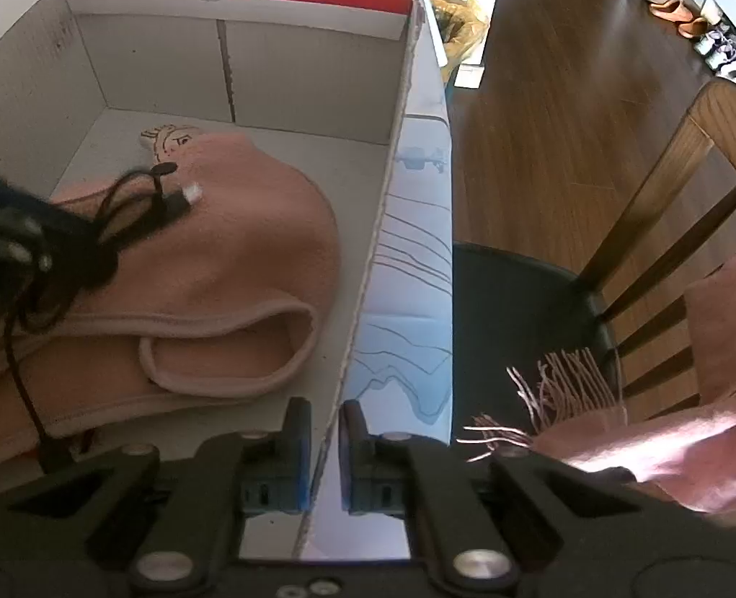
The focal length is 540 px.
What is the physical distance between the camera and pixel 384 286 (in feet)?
0.90

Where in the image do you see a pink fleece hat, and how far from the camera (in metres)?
(236, 254), 0.217 metres

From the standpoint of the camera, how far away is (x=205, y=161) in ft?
0.74

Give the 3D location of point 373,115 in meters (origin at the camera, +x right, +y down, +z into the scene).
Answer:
(0.004, -0.107, 0.303)

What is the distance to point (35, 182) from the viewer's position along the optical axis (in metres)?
0.27

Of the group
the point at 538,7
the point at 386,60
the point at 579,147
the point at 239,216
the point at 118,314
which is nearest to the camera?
the point at 118,314

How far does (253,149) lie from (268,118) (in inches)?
3.04

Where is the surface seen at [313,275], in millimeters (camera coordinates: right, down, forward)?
(-25, -11, 250)

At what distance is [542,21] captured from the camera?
1715 millimetres

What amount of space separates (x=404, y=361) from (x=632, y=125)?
1569 mm

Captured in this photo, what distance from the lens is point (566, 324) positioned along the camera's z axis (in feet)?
2.09

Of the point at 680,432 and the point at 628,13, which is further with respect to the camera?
the point at 628,13

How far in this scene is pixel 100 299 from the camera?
0.631ft

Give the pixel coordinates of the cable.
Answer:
(135,211)

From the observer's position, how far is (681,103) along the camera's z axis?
5.171 feet

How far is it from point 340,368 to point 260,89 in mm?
170

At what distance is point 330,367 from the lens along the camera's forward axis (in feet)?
0.82

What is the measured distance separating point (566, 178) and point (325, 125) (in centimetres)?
117.5

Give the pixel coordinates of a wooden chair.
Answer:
[719,197]

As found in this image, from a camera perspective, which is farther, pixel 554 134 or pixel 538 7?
pixel 538 7
